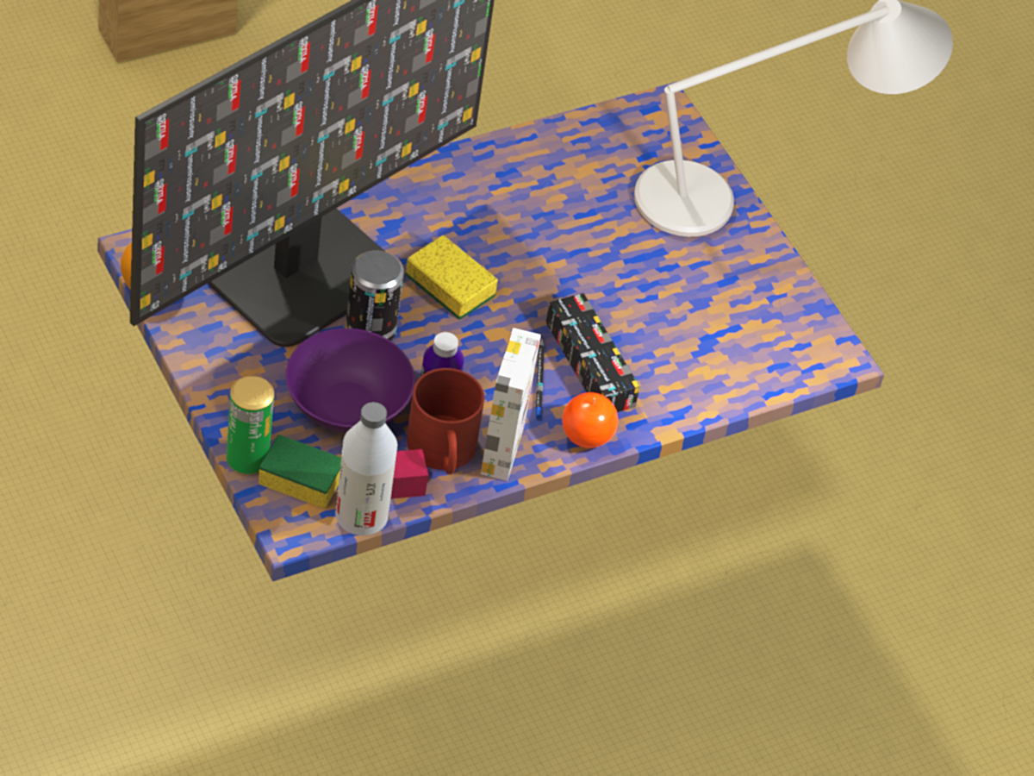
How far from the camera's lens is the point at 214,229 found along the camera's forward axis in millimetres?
3830

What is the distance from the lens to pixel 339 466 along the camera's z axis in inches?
150.58

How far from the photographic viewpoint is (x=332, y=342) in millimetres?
3951

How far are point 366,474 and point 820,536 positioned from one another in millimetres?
1360

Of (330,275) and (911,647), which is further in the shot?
(911,647)

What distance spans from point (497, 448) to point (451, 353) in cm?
13.7

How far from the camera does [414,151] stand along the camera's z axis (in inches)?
159.75

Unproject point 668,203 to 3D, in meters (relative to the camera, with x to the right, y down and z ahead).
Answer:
(0.205, -0.251, 4.207)

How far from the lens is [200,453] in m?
4.86

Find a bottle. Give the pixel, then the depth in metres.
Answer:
(366,473), 3.712 metres

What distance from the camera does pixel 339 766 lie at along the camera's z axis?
4.52 meters

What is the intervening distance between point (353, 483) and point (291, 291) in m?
0.40

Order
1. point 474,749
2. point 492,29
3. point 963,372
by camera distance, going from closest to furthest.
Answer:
1. point 474,749
2. point 963,372
3. point 492,29

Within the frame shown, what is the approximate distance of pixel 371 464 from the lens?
12.137 ft

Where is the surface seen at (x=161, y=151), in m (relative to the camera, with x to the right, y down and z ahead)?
(-0.417, -0.278, 3.639)

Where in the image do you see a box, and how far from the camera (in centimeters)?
(510,403), 377.5 centimeters

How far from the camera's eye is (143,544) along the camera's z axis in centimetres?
473.6

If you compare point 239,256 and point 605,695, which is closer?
point 239,256

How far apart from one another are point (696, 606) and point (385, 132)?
3.717 feet
